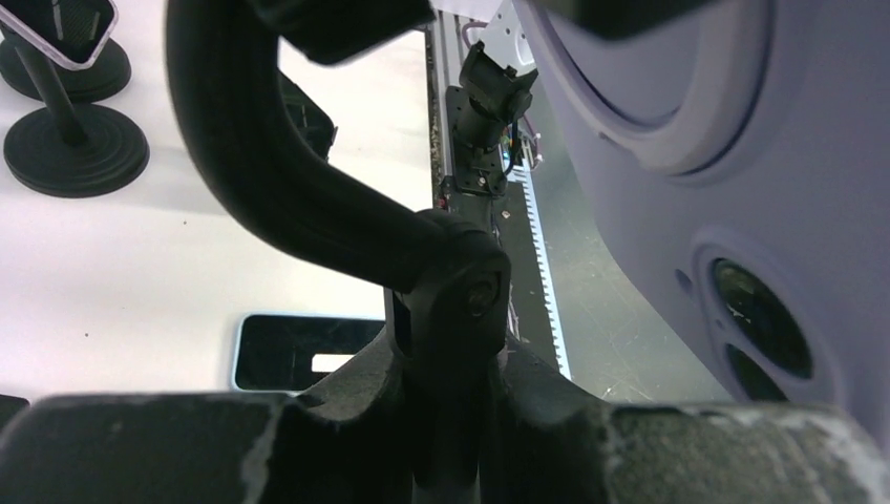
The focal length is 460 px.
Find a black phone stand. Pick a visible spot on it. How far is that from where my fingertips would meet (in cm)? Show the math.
Where the fingertips would meet: pixel (446, 310), depth ≈ 14.9 cm
Black phone stand: pixel (76, 146), depth ≈ 43.5 cm
Ahead = object depth - fingertip depth = 43.5 - 14.9 = 28.6 cm
Right of the fingertips ≈ -36.3 cm
Down from the fingertips ≈ -12.2 cm
Total distance = sqrt(ahead^2 + right^2 + down^2) = sqrt(28.6^2 + (-36.3)^2 + (-12.2)^2) = 47.8 cm
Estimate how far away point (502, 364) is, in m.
0.091
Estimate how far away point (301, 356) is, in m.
0.408
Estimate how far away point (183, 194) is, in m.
0.462
